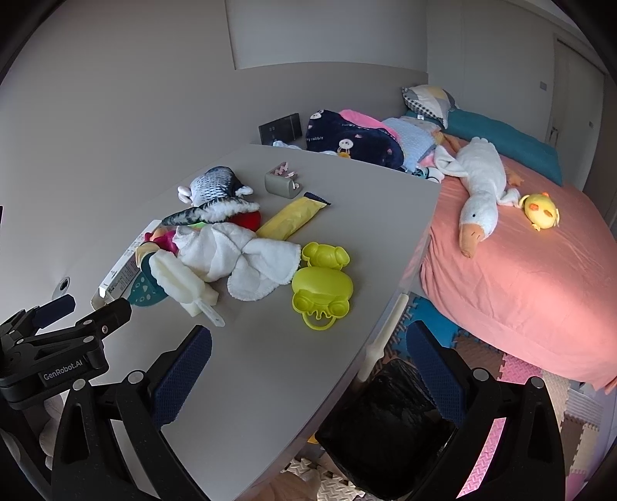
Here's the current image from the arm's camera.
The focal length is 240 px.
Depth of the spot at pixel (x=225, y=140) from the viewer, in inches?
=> ~20.3 inches
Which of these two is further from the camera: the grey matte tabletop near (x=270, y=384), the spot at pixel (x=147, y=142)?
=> the spot at pixel (x=147, y=142)
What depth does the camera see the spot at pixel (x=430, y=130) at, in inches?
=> ~45.9 inches
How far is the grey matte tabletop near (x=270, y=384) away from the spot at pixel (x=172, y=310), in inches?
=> ~5.4 inches
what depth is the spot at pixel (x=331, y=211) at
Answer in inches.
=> ~12.5 inches
